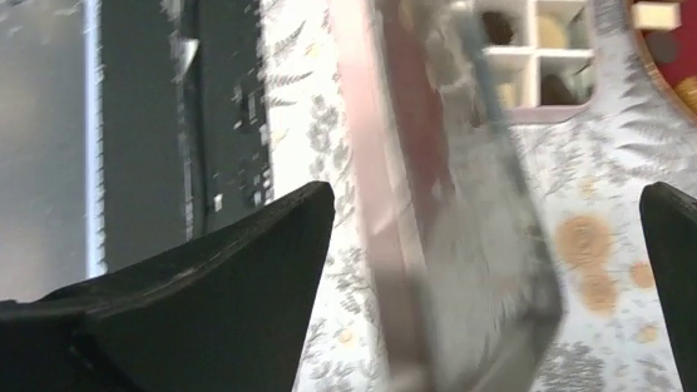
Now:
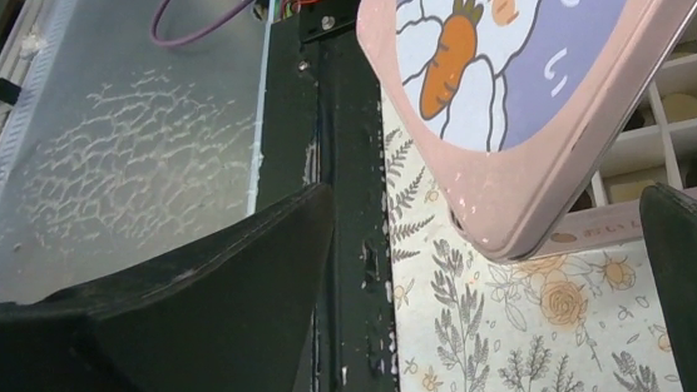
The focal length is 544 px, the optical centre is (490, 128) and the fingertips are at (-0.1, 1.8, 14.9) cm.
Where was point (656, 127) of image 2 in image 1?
[529, 48]
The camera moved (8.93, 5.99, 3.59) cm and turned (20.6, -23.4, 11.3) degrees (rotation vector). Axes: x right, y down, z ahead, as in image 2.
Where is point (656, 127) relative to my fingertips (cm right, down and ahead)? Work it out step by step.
Match in image 1: (529, 48)
Lens distortion: small
Corrected for the turn = (529, 48) rotated by (-20.6, 23.4, -11.3) degrees = (777, 218)
Shift in x = 777 - 656 = 121 px
Pixels from centre = 777 - 490 = 287 px
Depth = (focal length * move right - pixels from centre * move ahead) / shift = (544 * 8.93 - 287 * 3.59) / 121 = (4857.92 - 1030.33) / 121 = 3827.59 / 121 = 31.6 cm
Right of the camera = (x - centre x) * depth / focal length = (656 - 490) * 31.6 / 544 = 9.6 cm
Down from the camera = (y - centre y) * depth / focal length = (127 - 128) * 31.6 / 544 = -0.1 cm
From the fingertips = (right, down, depth) - fingertips = (9.6, -0.1, 31.6) - (-0.1, 1.8, 14.9) = (9.7, -1.9, 16.7) cm
Is that point where the fingertips would close? no
